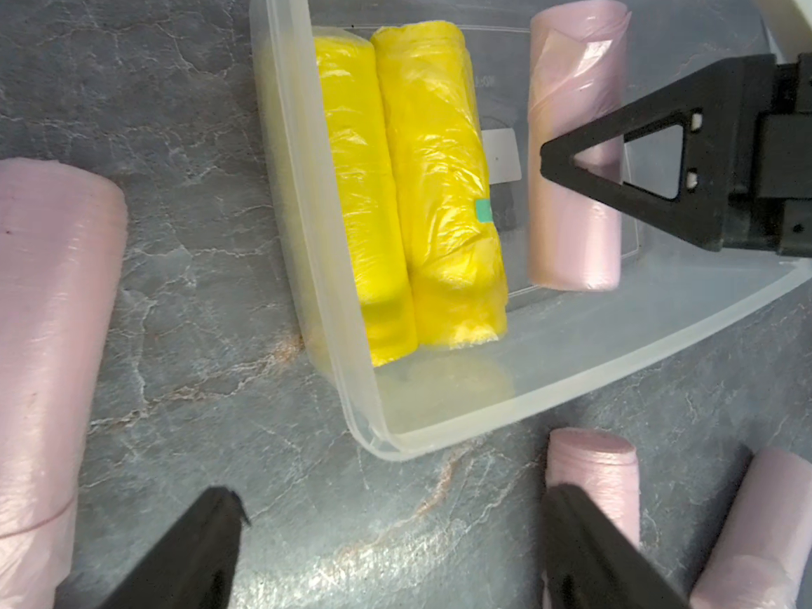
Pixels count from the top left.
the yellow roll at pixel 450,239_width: 4.3 cm.
